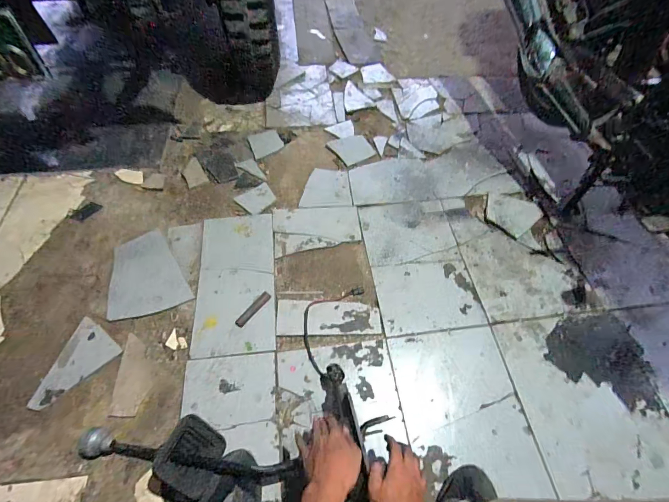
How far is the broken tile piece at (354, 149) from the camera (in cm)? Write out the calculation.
Endpoints: (326, 144), (376, 153)
True span ≈ 16.9 cm
Span in pixels = √((376 − 326)² + (153 − 144)²) = 51 px
Focal length ≈ 350 px
Depth = focal length × true span / span in pixels = 350 × 16.9 / 51 = 116.0 cm
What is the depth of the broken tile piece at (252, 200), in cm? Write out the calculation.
Endpoints: (241, 207), (272, 191)
True span ≈ 10.5 cm
Span in pixels = √((272 − 241)² + (207 − 191)²) = 35 px
Depth = focal length × true span / span in pixels = 350 × 10.5 / 35 = 105.0 cm
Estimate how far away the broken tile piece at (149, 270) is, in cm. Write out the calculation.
Endpoints: (106, 318), (188, 283)
True span ≈ 22.7 cm
Span in pixels = √((188 − 106)² + (318 − 283)²) = 89 px
Depth = focal length × true span / span in pixels = 350 × 22.7 / 89 = 89.3 cm
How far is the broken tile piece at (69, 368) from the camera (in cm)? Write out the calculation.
Endpoints: (93, 320), (32, 410)
True span ≈ 23.8 cm
Span in pixels = √((93 − 32)² + (410 − 320)²) = 109 px
Depth = focal length × true span / span in pixels = 350 × 23.8 / 109 = 76.4 cm
